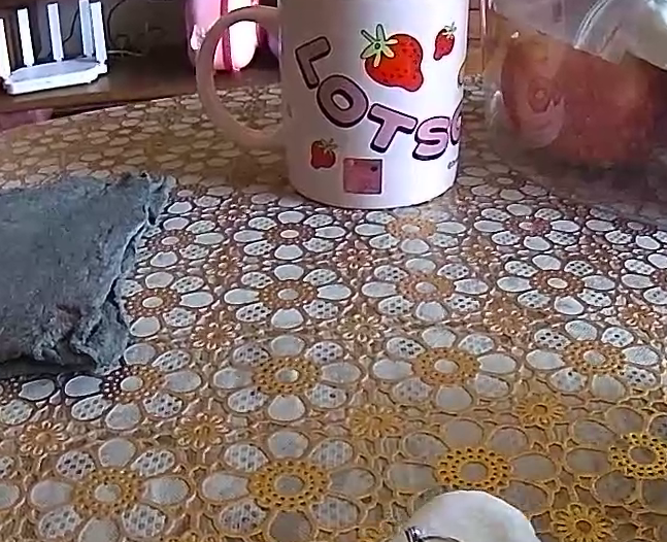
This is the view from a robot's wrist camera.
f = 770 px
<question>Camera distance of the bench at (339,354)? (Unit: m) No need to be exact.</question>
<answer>The z-distance from the camera to the bench at (339,354) is 0.25 m.</answer>
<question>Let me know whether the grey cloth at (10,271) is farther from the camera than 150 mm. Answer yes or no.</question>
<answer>Yes</answer>
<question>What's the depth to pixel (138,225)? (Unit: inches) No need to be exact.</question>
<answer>The camera sees pixel (138,225) at a depth of 12 in.</answer>
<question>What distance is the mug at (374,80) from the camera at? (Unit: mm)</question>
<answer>Seen from the camera, the mug at (374,80) lies at a depth of 303 mm.</answer>
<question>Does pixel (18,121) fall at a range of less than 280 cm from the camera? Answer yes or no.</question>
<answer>Yes</answer>
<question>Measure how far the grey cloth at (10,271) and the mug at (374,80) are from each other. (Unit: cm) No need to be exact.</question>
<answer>The estimated distance from the mug at (374,80) to the grey cloth at (10,271) is 16 cm.</answer>
